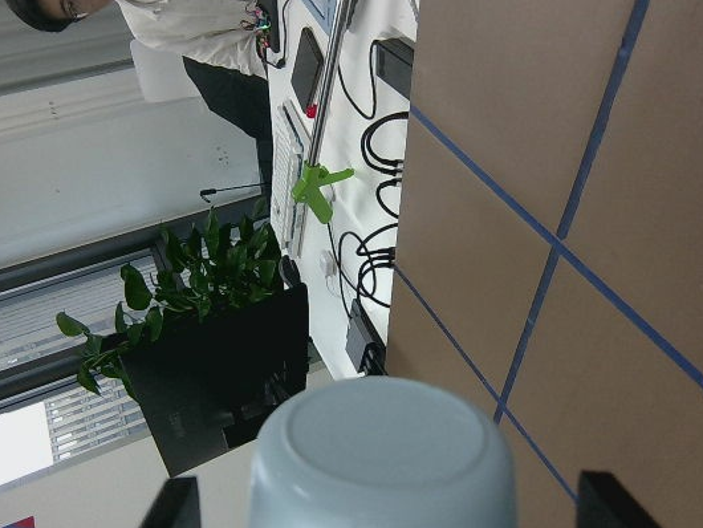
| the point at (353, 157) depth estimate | 103cm. |
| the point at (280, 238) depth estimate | 156cm. |
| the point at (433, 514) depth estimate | 12cm. |
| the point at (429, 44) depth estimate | 59cm. |
